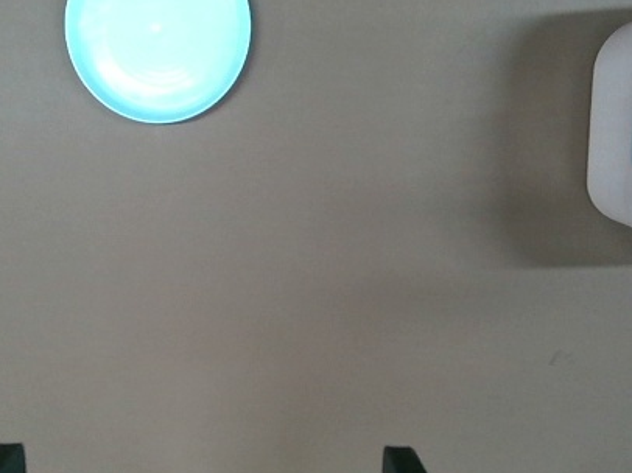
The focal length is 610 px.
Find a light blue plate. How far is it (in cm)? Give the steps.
Position in the image: (159, 11)
Edge pixels: (66, 24), (249, 24)
Span in pixels = 249 - 66 = 183 px
Actual span ~ 18.4 cm
Depth = focal length * actual span / span in pixels = 610 * 18.4 / 183 = 61.3 cm
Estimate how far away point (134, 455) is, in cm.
70.9
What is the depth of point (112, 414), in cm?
70.0
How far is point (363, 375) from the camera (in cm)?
67.7
